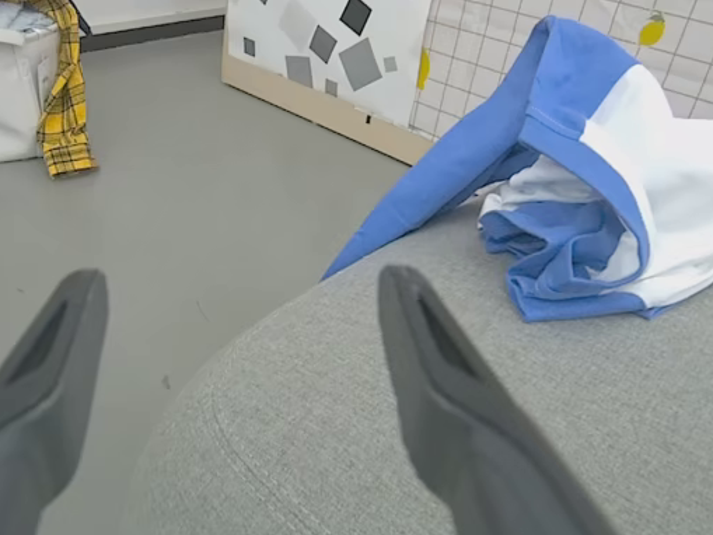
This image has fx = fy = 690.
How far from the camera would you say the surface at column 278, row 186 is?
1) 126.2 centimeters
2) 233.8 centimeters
1
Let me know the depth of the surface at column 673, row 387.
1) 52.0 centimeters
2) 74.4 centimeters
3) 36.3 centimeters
3
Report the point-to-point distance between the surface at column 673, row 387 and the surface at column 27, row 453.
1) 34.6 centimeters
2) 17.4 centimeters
1
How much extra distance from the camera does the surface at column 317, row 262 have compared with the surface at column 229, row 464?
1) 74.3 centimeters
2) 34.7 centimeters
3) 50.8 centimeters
1
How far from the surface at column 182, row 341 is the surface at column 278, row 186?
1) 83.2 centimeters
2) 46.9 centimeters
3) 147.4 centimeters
2
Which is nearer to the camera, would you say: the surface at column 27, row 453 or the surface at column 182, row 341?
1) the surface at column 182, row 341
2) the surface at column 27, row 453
2
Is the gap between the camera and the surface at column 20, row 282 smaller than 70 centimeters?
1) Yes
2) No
2
